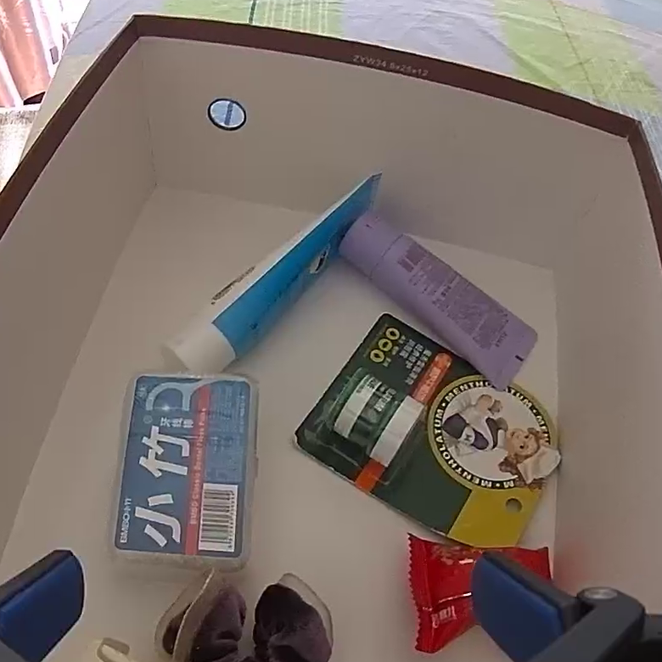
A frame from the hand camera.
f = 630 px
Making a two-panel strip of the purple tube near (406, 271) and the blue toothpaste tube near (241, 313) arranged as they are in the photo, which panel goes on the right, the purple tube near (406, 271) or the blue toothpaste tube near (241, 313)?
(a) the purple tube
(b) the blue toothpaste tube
(a)
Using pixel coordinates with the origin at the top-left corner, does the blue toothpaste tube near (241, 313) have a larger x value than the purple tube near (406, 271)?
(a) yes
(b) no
(b)
